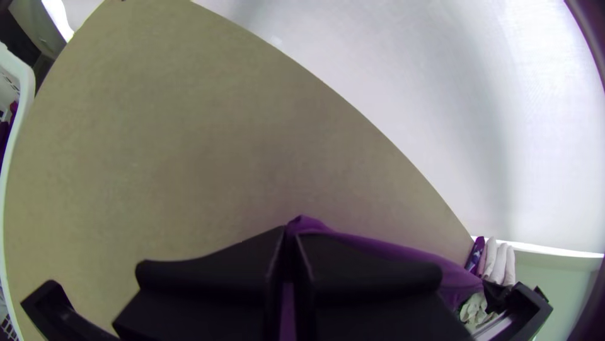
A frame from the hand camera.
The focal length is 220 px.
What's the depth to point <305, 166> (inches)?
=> 7.7in
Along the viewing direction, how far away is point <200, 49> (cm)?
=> 15.1cm
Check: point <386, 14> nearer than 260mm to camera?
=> yes
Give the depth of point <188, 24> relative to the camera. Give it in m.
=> 0.143m
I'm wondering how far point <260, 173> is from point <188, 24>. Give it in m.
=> 0.151m
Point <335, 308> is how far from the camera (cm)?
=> 3.9cm
